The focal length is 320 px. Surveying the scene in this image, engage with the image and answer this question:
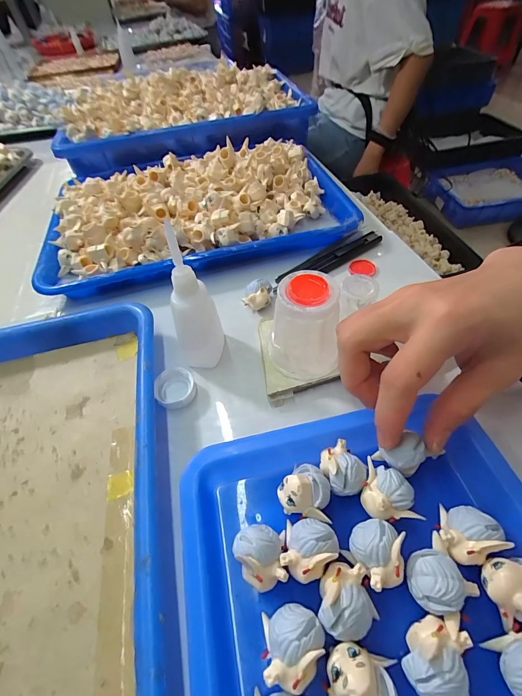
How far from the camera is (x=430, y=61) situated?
0.81 metres

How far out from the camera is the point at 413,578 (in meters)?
0.15

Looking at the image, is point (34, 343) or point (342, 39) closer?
point (34, 343)

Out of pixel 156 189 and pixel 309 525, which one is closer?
pixel 309 525

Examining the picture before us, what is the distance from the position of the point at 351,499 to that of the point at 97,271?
0.958 feet

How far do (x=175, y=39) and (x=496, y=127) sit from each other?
175.7 centimetres

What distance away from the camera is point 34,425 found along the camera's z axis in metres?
0.23

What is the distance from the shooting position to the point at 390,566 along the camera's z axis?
150mm

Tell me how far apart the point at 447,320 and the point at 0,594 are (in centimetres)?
26.7

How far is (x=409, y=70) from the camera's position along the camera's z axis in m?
0.80

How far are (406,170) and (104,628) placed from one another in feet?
4.26

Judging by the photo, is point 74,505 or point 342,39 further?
point 342,39

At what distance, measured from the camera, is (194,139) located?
44.6 cm

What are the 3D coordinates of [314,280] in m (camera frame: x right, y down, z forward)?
(0.035, -0.044, 0.209)

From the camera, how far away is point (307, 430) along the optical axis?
193 mm

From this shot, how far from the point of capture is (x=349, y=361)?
0.572ft

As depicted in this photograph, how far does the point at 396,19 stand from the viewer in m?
0.76

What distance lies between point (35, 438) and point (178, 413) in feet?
0.33

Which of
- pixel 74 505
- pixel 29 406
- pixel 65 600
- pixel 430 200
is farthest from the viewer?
pixel 430 200

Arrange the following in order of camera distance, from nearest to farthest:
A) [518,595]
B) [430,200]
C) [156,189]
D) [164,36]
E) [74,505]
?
1. [518,595]
2. [74,505]
3. [156,189]
4. [164,36]
5. [430,200]

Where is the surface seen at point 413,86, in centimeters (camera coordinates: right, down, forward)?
(40.1, -68.7, 84.3)

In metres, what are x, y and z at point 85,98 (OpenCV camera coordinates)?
(-0.259, -0.369, 0.472)

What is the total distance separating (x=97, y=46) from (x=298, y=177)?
1150 mm
